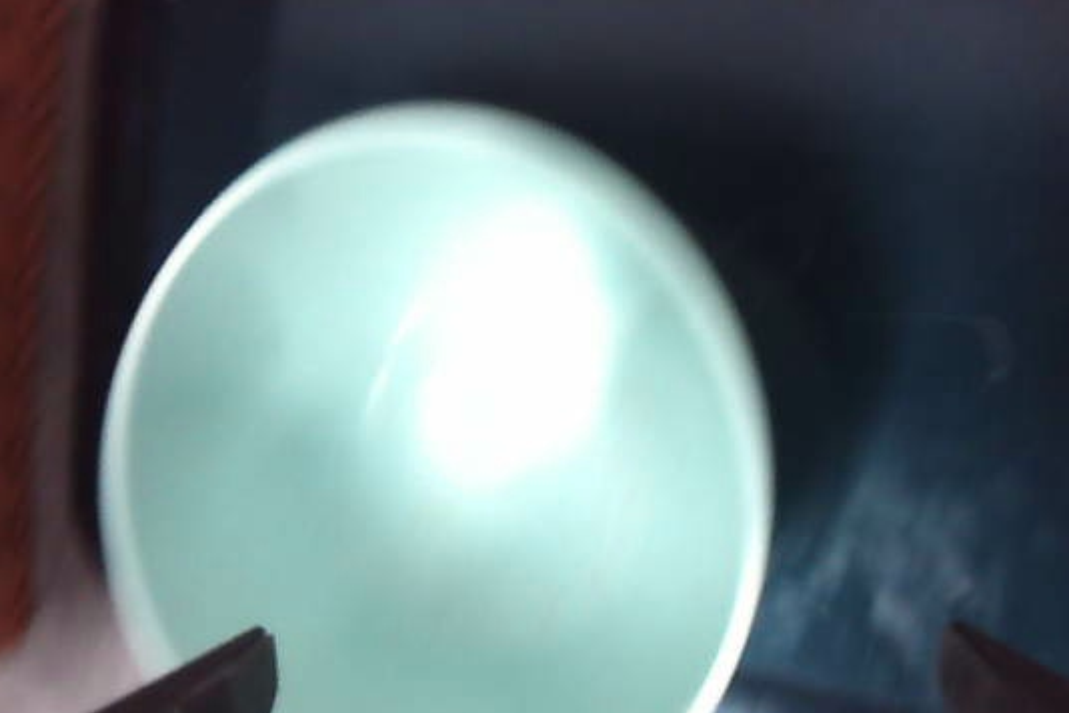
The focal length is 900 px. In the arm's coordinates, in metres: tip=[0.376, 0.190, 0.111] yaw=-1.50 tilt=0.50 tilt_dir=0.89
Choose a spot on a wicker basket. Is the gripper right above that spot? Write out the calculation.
Wicker basket: pixel (5, 1)
Spot straight below the gripper: (736, 569)
Offset right in the picture ≈ -0.163 m
Offset up in the picture ≈ 0.124 m
Picture right, in the arm's axes = (cos(yaw), sin(yaw)) = (cos(-1.50), sin(-1.50)) = (0.071, -0.997)
Picture up, in the arm's axes = (-sin(yaw), cos(yaw)) = (0.997, 0.071)
Move = offset right × picture right + offset up × picture up = -0.163 × (0.071, -0.997) + 0.124 × (0.997, 0.071) = (0.112, 0.171) m
Target = tip + move = (0.376, 0.190) + (0.112, 0.171) = (0.488, 0.361) m
Distance to move = √(0.112² + 0.171²) = 0.204 m
Lined up (within 0.02 m)? 0.204 ≥ 0.02, so no
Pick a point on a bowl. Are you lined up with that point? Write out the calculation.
Bowl: pixel (437, 431)
Spot straight below the gripper: (736, 569)
Offset right in the picture ≈ -0.068 m
Offset up in the picture ≈ 0.028 m
Picture right, in the arm's axes = (cos(yaw), sin(yaw)) = (cos(-1.50), sin(-1.50)) = (0.071, -0.997)
Picture up, in the arm's axes = (-sin(yaw), cos(yaw)) = (0.997, 0.071)
Move = offset right × picture right + offset up × picture up = -0.068 × (0.071, -0.997) + 0.028 × (0.997, 0.071) = (0.023, 0.070) m
Target = tip + move = (0.376, 0.190) + (0.023, 0.070) = (0.399, 0.260) m
Distance to move = √(0.023² + 0.070²) = 0.074 m
Lined up (within 0.02 m)? 0.074 ≥ 0.02, so no
